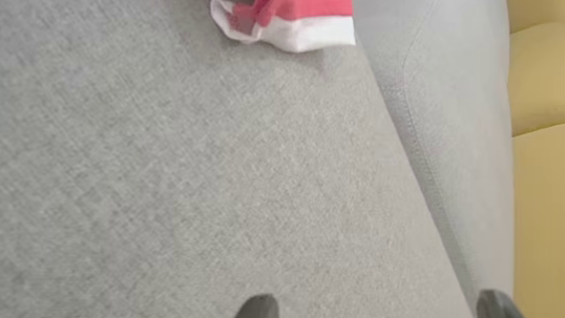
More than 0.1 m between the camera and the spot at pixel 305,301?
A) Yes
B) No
A)
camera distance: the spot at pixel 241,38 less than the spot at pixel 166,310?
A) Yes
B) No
B)
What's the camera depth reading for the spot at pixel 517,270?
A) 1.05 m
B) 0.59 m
A)
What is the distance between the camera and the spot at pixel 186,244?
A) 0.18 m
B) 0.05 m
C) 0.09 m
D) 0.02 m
A)
